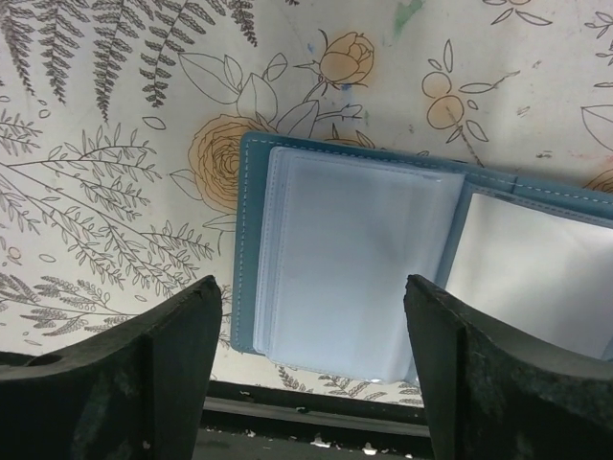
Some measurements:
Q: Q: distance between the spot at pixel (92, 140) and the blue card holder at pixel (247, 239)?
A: Approx. 74 millimetres.
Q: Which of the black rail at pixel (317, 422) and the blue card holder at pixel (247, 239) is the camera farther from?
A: The black rail.
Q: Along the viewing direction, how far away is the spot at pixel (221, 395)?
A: Approx. 220 millimetres.
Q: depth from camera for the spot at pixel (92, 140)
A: Approx. 168 millimetres.
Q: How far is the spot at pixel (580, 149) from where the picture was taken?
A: Approx. 143 millimetres.
